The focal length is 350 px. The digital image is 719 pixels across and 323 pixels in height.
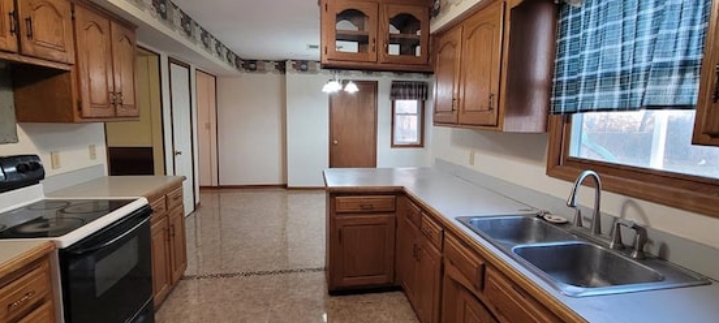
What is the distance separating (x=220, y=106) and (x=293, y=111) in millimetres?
1273

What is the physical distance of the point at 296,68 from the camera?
233 inches

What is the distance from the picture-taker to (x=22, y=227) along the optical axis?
1602 millimetres

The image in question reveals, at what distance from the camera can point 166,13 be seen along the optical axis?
282 cm

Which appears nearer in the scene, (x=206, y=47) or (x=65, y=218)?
(x=65, y=218)

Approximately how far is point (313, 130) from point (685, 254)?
5292mm

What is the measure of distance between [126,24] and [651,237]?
323 centimetres

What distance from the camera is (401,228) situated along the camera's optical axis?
8.39ft

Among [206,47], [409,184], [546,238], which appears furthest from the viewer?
[206,47]

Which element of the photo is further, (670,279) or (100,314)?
(100,314)

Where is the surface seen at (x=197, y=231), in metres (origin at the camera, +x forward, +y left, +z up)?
(4.15, 1.90, -0.81)

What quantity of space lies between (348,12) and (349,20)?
0.13 m

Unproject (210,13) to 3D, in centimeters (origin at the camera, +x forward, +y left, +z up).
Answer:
(327, 139, 139)

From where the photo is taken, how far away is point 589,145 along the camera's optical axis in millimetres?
1676

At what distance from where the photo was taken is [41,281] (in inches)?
55.0

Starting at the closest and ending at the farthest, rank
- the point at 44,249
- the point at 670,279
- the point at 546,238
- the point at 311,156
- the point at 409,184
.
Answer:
the point at 670,279, the point at 44,249, the point at 546,238, the point at 409,184, the point at 311,156

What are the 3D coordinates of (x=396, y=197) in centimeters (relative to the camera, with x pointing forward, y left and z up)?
(255, -28, -26)

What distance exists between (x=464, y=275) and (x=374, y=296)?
1.27 m

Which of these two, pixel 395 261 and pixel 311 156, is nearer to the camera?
pixel 395 261

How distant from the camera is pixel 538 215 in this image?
5.80 ft

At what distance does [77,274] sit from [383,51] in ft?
7.17

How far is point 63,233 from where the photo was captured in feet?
4.99

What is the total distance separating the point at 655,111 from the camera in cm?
134
